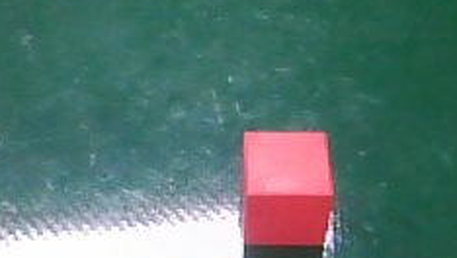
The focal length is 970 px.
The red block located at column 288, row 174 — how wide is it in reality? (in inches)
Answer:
1.3 in
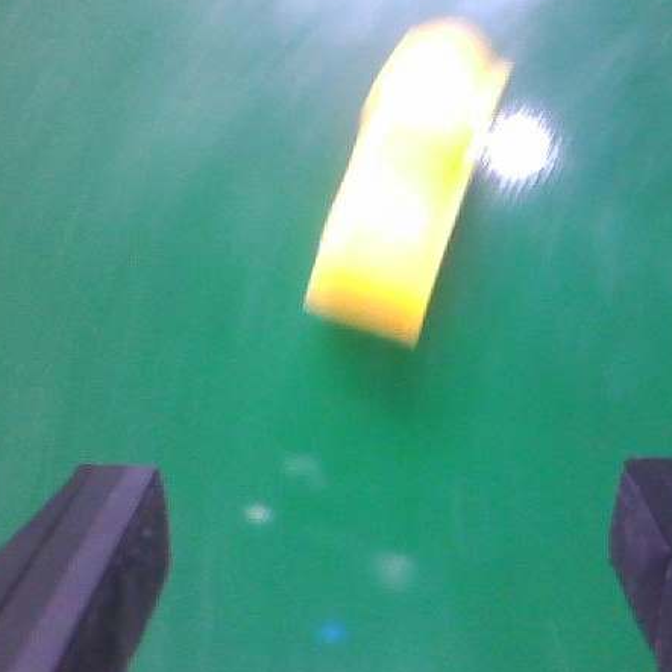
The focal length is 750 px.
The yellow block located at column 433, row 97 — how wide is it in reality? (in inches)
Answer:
1.2 in
